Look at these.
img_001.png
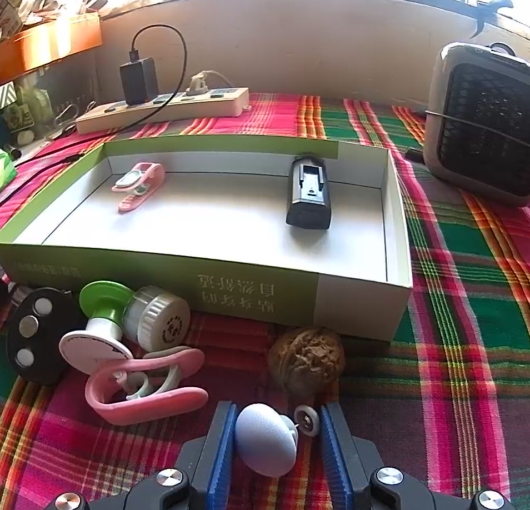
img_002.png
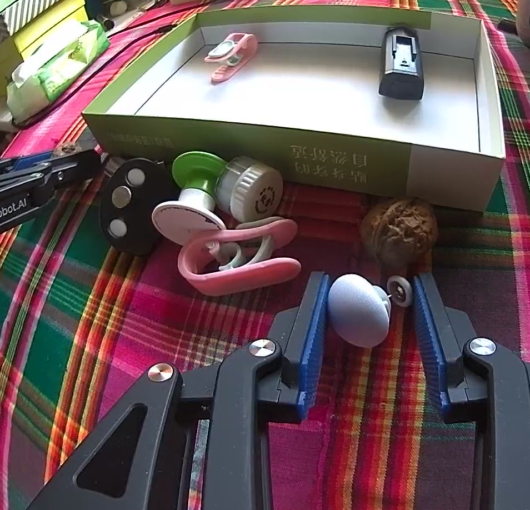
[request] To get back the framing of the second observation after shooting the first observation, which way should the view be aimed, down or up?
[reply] Down
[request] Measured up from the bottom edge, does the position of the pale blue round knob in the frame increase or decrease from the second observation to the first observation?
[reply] Decrease
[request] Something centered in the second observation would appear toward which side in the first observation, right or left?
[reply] Left
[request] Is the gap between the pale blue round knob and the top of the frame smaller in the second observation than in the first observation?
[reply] Yes
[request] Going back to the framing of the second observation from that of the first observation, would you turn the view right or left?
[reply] Left
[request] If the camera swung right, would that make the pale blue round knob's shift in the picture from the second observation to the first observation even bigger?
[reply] Yes
